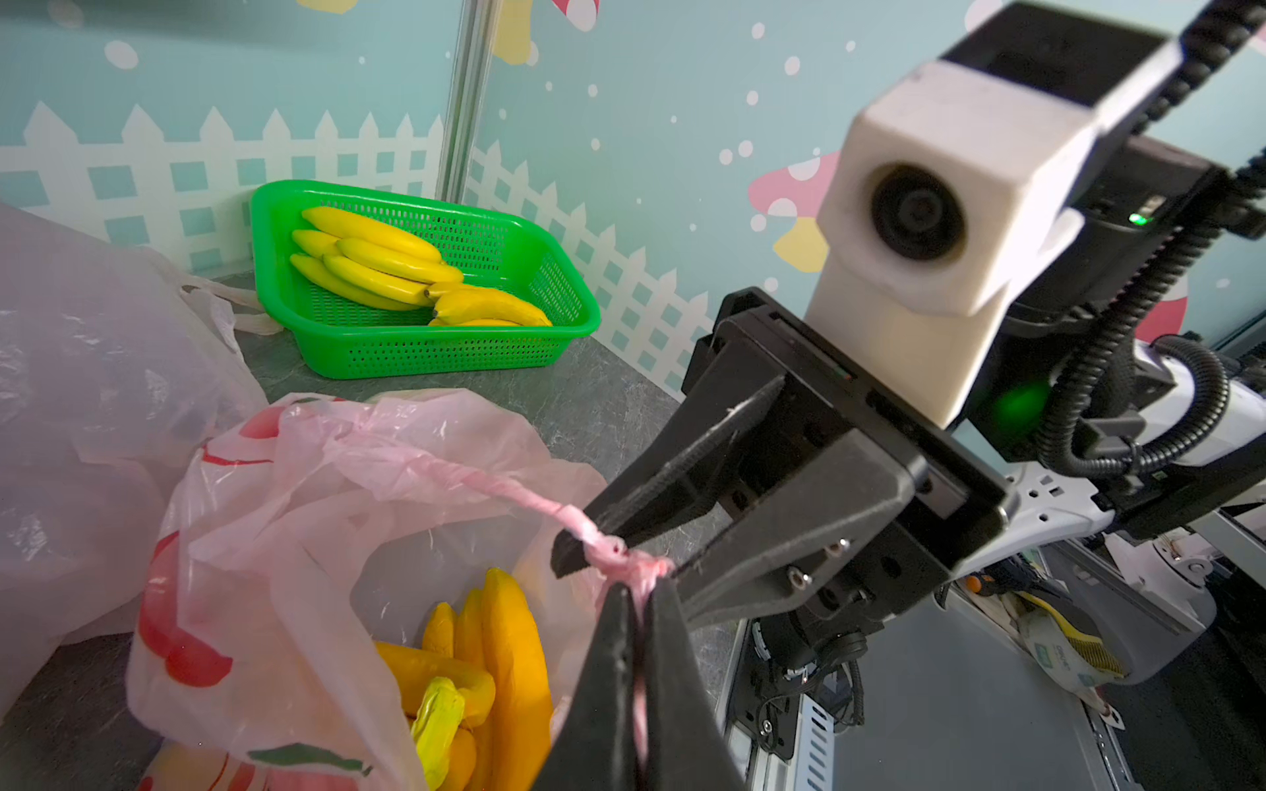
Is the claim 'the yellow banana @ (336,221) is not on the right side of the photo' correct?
yes
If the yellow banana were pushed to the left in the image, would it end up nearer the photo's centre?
no
